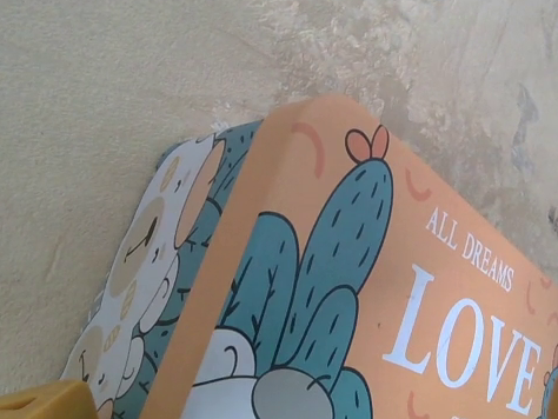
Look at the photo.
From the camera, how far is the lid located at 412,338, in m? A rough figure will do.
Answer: 0.11 metres
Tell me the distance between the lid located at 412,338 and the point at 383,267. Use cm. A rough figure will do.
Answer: 2 centimetres
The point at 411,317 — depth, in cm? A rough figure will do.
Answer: 11 centimetres
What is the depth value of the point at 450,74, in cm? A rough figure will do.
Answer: 25 centimetres
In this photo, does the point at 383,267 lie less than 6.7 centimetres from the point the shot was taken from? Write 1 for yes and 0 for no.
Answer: 0
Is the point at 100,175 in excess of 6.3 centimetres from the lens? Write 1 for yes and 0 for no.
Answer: 1
